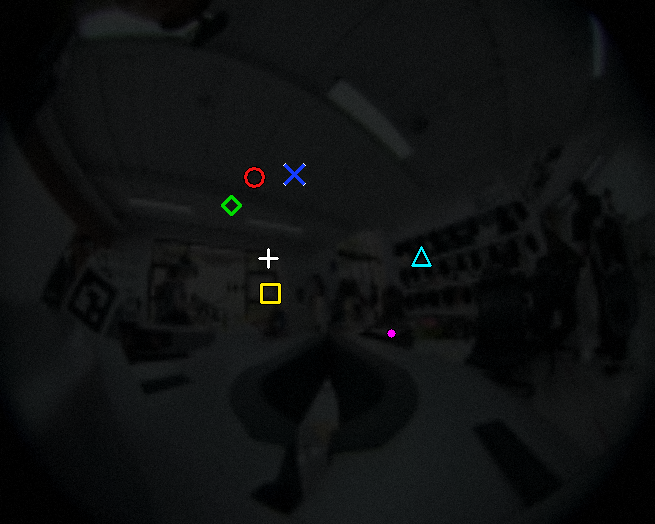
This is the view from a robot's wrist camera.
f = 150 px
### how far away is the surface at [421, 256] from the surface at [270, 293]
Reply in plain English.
I'd say 410 cm.

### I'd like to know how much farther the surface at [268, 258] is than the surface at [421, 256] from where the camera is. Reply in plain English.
Just about 246 cm.

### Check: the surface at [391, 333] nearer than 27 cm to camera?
No

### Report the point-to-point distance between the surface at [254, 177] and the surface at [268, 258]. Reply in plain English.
Looks like 298 cm.

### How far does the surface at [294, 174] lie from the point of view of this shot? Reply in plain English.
The camera is 220 cm from the surface at [294, 174].

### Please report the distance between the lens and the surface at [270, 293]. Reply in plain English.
It's roughly 449 cm from the lens.

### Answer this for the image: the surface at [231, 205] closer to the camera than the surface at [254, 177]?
No

